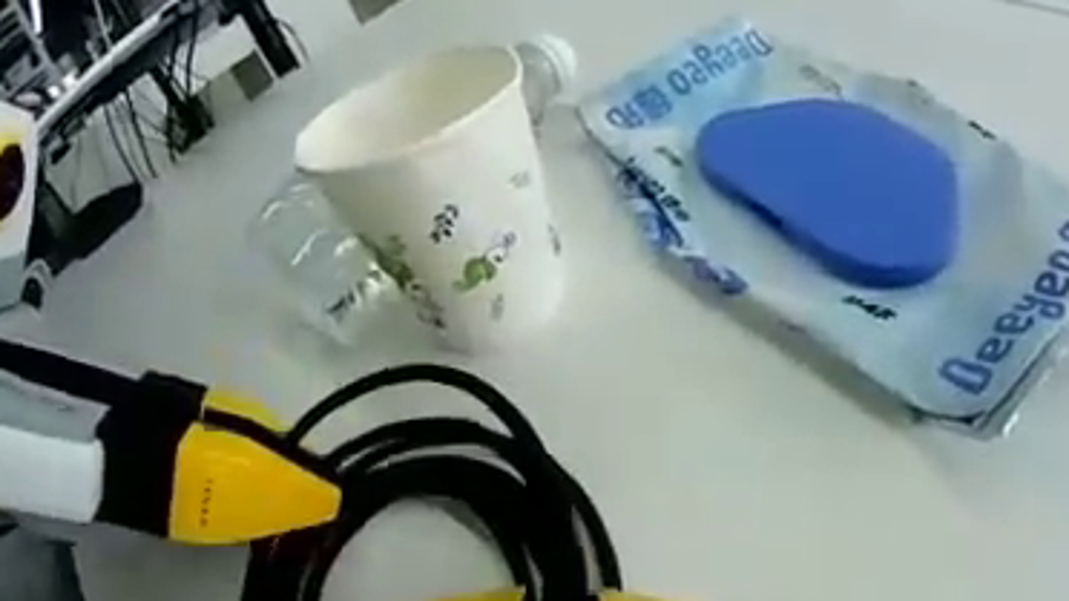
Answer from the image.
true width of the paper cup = 56 millimetres
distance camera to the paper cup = 138 millimetres
